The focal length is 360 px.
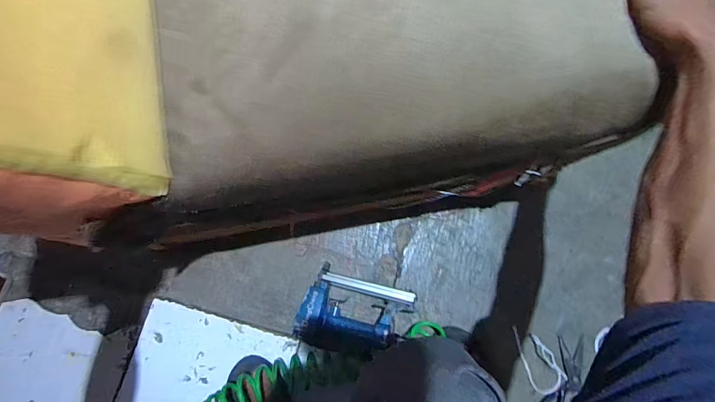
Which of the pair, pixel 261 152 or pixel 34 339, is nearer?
pixel 261 152

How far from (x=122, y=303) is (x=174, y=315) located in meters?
0.10

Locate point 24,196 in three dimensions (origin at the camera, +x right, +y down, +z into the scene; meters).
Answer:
(-0.267, -0.004, 0.290)

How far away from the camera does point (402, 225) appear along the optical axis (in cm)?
72.0

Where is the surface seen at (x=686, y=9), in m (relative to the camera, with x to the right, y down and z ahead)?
(0.317, -0.185, 0.349)

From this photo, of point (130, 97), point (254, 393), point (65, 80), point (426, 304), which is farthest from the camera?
point (426, 304)

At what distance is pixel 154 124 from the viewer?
14.22 inches

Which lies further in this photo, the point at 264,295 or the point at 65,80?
the point at 264,295

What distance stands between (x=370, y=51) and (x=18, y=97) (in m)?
0.29

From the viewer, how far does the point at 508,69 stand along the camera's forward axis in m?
0.38

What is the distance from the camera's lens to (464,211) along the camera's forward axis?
0.72 meters

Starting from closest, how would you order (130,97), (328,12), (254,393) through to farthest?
(130,97), (328,12), (254,393)

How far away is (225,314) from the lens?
2.257ft

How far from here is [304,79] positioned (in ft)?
1.23

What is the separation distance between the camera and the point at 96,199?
1.105 feet

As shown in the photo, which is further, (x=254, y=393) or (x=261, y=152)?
(x=254, y=393)

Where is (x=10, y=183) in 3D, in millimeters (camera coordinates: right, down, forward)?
(-261, -13, 272)

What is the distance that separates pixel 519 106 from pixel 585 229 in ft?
1.47

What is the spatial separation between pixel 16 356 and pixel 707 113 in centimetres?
104.8

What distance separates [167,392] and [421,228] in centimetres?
54.8

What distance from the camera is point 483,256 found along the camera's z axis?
0.70 m

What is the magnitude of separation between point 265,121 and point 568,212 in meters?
0.62

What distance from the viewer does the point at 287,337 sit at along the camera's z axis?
67.2 cm
